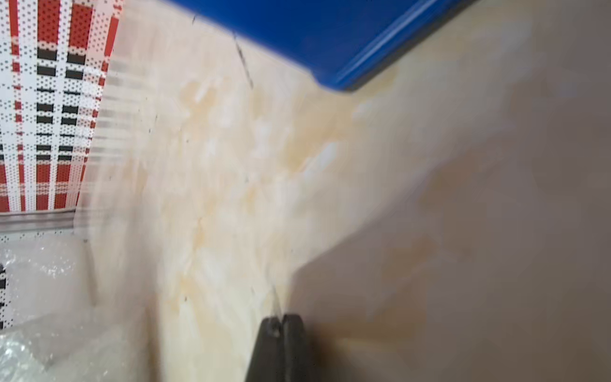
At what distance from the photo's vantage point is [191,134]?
0.177 meters

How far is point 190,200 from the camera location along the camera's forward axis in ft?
0.584

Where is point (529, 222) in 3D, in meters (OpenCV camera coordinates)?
(0.040, 0.005, 0.061)

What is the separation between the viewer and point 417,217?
0.077 meters

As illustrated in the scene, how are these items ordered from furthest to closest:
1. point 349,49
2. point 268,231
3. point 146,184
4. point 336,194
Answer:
point 146,184 > point 268,231 > point 336,194 > point 349,49

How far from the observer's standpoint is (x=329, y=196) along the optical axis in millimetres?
96

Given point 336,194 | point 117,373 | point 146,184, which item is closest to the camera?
point 336,194

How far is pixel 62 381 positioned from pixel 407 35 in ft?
0.754

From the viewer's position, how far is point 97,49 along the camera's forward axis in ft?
1.344

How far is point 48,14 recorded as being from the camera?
0.347 meters

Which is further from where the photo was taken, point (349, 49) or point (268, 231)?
point (268, 231)

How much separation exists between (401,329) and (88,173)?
0.636m

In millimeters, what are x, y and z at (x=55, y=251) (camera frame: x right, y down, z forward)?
(-389, 87, 464)

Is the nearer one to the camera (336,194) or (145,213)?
(336,194)

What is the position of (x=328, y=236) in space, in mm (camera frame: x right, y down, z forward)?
(7, 12, 97)

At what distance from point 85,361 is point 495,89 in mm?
233

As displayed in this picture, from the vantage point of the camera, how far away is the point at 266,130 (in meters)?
0.120

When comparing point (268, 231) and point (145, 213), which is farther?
point (145, 213)

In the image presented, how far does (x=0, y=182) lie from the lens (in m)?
0.568

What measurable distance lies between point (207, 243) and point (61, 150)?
582 millimetres

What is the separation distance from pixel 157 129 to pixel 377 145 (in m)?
0.198

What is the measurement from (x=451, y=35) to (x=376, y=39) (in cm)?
1.6

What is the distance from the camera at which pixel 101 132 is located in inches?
17.69
